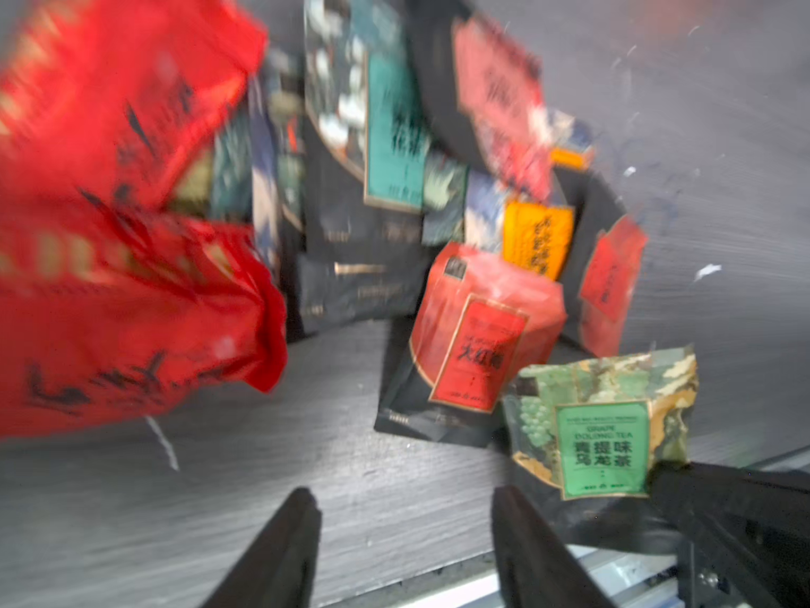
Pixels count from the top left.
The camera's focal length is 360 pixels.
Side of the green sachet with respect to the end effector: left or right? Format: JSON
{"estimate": "right"}
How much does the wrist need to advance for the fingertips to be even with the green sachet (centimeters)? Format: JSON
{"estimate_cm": 4.8}
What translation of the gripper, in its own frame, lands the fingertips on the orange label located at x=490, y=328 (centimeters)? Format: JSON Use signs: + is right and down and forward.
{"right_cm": 4.3, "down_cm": -0.7, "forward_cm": 7.9}
